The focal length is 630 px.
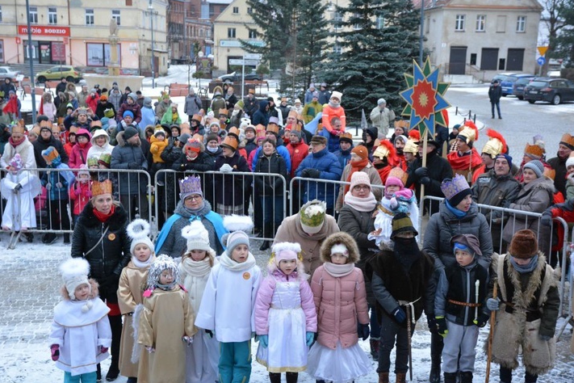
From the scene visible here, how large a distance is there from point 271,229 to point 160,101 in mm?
12622

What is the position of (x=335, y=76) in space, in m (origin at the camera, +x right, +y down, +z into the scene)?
(1.87, -4.44, 24.44)

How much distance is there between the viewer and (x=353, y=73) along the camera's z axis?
23.9 meters

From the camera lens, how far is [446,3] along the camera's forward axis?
6116 cm

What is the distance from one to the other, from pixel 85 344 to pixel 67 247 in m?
5.27

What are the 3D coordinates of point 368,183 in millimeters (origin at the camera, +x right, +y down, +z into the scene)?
(865, -90, 6725)

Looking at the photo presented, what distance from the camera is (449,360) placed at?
5712 mm

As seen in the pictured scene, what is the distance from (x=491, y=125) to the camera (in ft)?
91.6

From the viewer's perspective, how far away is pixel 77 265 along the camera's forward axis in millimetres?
5354

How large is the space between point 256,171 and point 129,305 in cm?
473

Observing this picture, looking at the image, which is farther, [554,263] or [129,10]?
[129,10]

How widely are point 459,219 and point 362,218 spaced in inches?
43.2

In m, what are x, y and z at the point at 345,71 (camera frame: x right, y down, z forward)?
(2.25, -4.58, 24.18)

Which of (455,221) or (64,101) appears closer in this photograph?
(455,221)

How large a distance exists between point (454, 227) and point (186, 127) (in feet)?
26.3

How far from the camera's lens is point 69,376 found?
213 inches

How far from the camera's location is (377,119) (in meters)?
19.3

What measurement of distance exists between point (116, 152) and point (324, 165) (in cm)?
336

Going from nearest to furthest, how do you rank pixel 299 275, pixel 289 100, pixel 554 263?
pixel 299 275 → pixel 554 263 → pixel 289 100

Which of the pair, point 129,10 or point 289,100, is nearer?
point 289,100

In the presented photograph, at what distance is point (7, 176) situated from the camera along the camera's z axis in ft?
33.0

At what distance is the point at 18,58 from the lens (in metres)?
65.7

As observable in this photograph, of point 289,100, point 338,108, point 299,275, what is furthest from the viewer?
point 289,100
